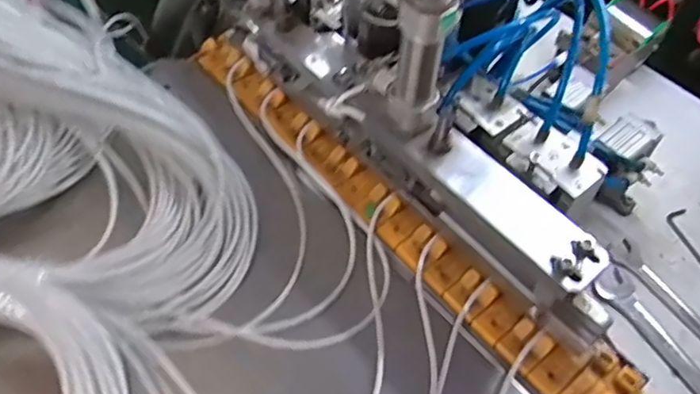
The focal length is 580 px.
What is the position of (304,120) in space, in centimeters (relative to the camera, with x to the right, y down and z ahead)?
(-4.0, -6.6, 51.3)

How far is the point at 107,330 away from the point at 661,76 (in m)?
0.775

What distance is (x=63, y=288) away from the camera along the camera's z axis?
380mm

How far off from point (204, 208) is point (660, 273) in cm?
47.9

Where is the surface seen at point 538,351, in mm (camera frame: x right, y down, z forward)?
(129, 106, 387)

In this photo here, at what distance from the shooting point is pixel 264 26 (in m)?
0.479

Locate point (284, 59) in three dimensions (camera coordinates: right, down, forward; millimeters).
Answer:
(-51, -110, 473)

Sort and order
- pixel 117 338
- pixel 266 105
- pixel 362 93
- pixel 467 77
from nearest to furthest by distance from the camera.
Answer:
pixel 117 338, pixel 362 93, pixel 467 77, pixel 266 105

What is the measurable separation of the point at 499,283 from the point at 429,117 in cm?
12.8

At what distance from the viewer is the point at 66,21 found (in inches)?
23.67

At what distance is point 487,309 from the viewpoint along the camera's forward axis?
40.6 centimetres

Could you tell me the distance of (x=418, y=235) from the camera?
1.442 feet

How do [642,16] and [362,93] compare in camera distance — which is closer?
[362,93]

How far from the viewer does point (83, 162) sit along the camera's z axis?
0.474 meters

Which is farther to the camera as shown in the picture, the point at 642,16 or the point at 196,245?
the point at 642,16

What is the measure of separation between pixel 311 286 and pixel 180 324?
0.341ft

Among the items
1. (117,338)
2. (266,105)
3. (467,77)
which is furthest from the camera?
(266,105)

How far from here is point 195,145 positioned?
1.500 feet

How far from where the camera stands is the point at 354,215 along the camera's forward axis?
0.454m

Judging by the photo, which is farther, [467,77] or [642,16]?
[642,16]

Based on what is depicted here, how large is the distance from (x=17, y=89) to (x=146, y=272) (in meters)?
0.174

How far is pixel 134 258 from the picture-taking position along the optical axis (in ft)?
1.350

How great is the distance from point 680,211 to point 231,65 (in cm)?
52.1
